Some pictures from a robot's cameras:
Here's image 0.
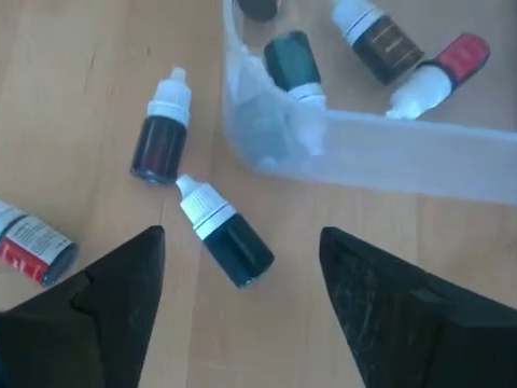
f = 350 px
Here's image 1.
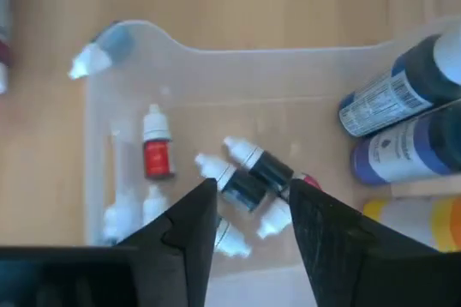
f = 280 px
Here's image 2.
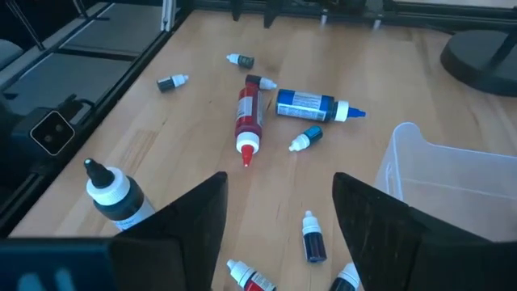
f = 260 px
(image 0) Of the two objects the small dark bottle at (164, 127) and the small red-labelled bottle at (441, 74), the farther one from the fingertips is the small red-labelled bottle.
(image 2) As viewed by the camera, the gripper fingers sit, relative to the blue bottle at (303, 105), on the left.
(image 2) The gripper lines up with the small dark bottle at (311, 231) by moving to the right.
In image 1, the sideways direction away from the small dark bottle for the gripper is left.
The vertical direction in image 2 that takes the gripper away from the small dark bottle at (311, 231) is up.
